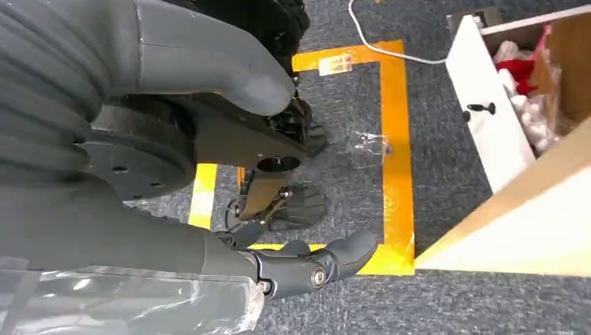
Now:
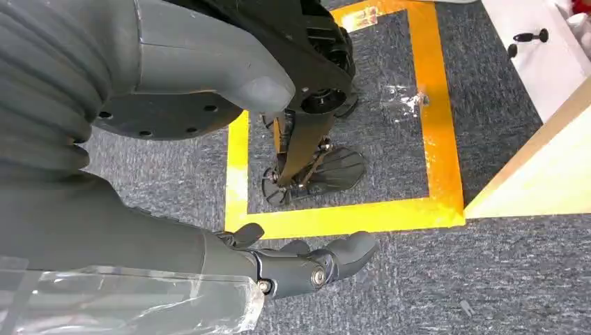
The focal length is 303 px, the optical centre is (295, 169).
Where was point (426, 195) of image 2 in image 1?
[381, 242]
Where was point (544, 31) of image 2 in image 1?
[492, 104]
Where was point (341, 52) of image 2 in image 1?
[297, 124]
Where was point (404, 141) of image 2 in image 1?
[365, 187]
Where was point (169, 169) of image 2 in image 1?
hidden
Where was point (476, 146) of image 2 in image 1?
[430, 199]
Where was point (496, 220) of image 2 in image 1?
[442, 273]
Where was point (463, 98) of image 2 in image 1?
[422, 152]
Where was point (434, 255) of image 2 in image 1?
[383, 301]
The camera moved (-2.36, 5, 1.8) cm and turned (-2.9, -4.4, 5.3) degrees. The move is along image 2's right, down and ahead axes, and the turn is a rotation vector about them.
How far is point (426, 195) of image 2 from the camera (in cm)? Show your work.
In image 1: (381, 242)
Lens distortion: small
Without the rotation = (381, 242) rotated by (2.9, 4.4, -5.3) degrees = (412, 218)
Disparity in y = 218 - 195 = 23 px
Pixels from centre = 218 - 169 = 49 px
Depth = (focal length * move down - pixels from centre * move ahead) / disparity = (303 * 5 - 49 * 1.8) / 23 = (1515 - 88.2) / 23 = 1426.8 / 23 = 62.0 cm
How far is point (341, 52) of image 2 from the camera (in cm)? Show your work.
In image 1: (297, 124)
Lens distortion: small
Without the rotation = (297, 124) rotated by (2.9, 4.4, -5.3) degrees = (315, 107)
Disparity in y = 107 - 52 = 55 px
Pixels from centre = 107 - 169 = -62 px
Depth = (focal length * move down - pixels from centre * move ahead) / disparity = (303 * 5 - (-62) * 1.8) / 55 = (1515 - (-111.6)) / 55 = 1626.6 / 55 = 29.6 cm
